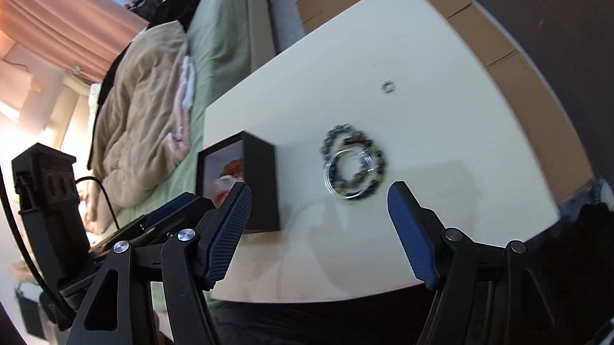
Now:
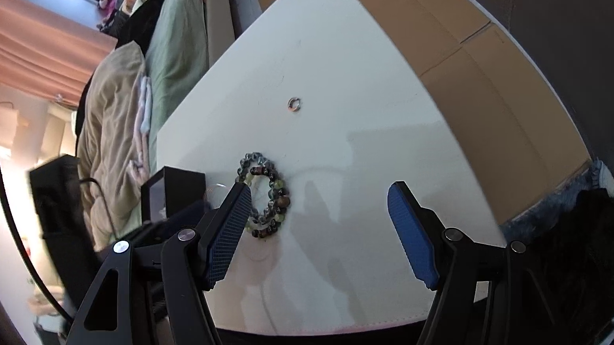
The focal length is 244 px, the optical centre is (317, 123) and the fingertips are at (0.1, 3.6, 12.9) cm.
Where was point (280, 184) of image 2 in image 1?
[377, 152]
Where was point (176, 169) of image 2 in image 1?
[252, 136]
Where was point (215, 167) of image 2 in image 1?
[293, 138]
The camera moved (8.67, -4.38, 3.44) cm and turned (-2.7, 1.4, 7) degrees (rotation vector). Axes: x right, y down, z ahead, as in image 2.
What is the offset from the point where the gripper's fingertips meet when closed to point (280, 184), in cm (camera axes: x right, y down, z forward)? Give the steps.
In image 1: (377, 152)
Lens distortion: small
Without the rotation = (377, 152) rotated by (2.7, -1.4, -7) degrees = (373, 133)
Disparity in x = 373 − 280 = 93 px
Pixels from centre = 373 − 317 = 56 px
Depth = (focal length × move right − pixels from centre × move ahead) ÷ disparity = (244 × 8.67 − 56 × 3.44) ÷ 93 = (2115.48 − 192.64) ÷ 93 = 1922.84 ÷ 93 = 20.7 cm
Right of the camera = (x − centre x) × depth ÷ focal length = (280 − 317) × 20.7 ÷ 244 = -3.1 cm
Down from the camera = (y − centre y) × depth ÷ focal length = (184 − 123) × 20.7 ÷ 244 = 5.2 cm
From the fingertips = (right, down, depth) − fingertips = (-3.1, 5.2, 20.7) − (0.1, 3.6, 12.9) = (-3.2, 1.6, 7.8) cm
Is that point where the fingertips would close? no
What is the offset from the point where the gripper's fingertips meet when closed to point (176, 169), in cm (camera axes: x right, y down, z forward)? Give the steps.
In image 1: (252, 136)
Lens distortion: too large to triangulate
Depth ≈ 25.4 cm
Right of the camera ≈ -16.9 cm
Down from the camera ≈ 5.5 cm
From the fingertips = (right, down, depth) − fingertips = (-16.9, 5.5, 25.4) − (0.1, 3.6, 12.9) = (-17.0, 1.9, 12.5) cm
Is that point where the fingertips would close? no
